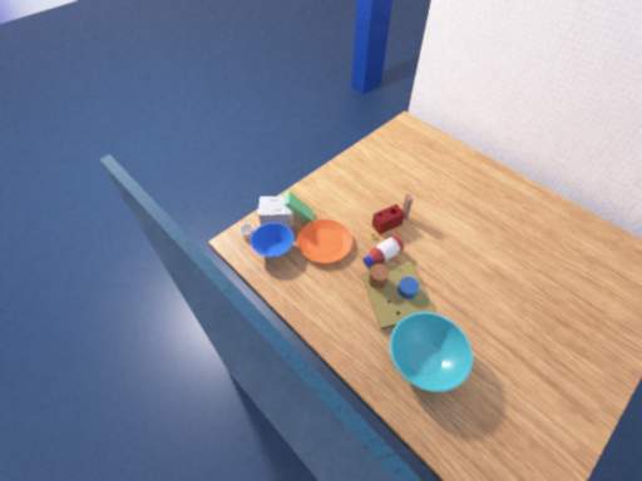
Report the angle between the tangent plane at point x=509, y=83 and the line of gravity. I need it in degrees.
Roughly 0 deg.
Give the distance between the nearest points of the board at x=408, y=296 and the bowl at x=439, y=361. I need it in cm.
Roughly 2.4 cm.
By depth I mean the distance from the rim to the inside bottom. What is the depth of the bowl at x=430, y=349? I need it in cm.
Roughly 5.6 cm.
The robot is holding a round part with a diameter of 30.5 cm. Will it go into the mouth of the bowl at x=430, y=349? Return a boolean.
False
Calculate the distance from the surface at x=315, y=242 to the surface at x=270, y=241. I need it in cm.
Roughly 12.4 cm.
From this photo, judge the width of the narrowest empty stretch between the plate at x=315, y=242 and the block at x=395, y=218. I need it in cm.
Roughly 7.5 cm.
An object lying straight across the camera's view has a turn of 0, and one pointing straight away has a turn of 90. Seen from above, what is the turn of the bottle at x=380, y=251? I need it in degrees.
Roughly 35 deg.
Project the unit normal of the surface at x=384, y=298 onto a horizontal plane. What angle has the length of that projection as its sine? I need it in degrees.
Roughly 1 deg.
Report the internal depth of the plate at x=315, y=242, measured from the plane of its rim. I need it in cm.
Roughly 1.3 cm.
